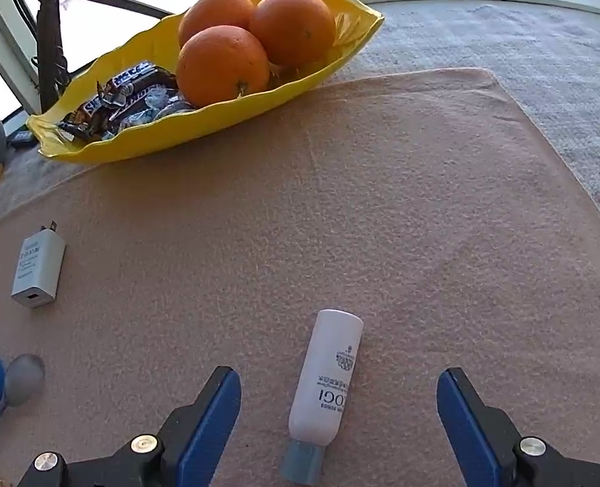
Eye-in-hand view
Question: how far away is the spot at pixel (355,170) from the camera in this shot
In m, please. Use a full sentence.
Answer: From where the picture was taken, the spot at pixel (355,170) is about 0.208 m away.

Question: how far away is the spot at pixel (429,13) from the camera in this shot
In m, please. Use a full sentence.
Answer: From where the picture was taken, the spot at pixel (429,13) is about 0.326 m away.

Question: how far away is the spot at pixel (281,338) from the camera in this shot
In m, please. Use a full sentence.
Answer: From where the picture was taken, the spot at pixel (281,338) is about 0.163 m away.

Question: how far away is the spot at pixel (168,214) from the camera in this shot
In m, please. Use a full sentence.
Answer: From where the picture was taken, the spot at pixel (168,214) is about 0.221 m away.

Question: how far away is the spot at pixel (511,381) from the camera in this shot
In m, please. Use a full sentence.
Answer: From where the picture was taken, the spot at pixel (511,381) is about 0.129 m away.

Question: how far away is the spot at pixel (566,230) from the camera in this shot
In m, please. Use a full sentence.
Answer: From where the picture was taken, the spot at pixel (566,230) is about 0.160 m away.

